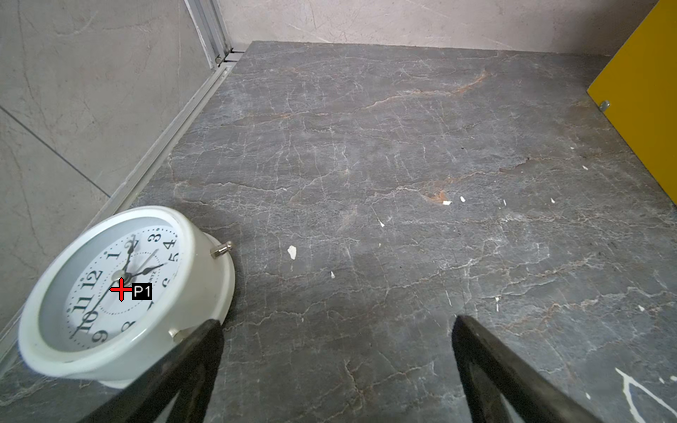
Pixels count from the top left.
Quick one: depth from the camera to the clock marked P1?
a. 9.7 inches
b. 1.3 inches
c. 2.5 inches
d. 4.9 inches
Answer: d.
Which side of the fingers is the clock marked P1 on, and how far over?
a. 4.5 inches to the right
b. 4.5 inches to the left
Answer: b.
